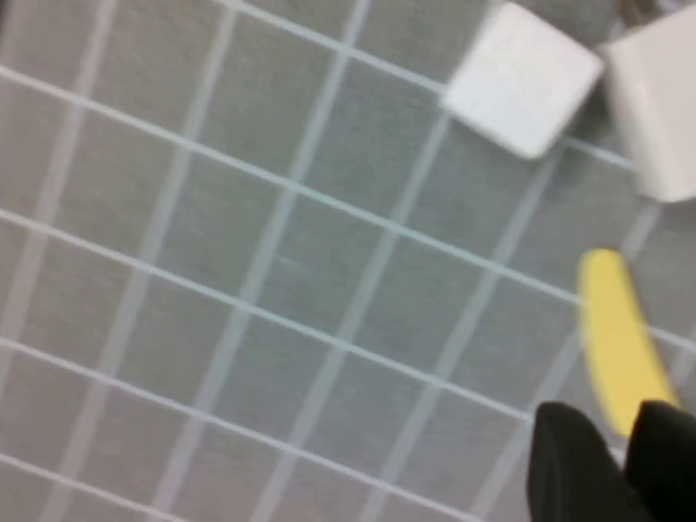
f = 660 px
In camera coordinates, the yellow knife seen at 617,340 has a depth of 23.4 cm.
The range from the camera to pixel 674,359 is 23.6 cm.
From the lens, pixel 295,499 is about 26.1 cm away.
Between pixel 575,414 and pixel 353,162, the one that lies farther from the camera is pixel 353,162.
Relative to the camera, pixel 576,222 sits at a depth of 22.4 cm.
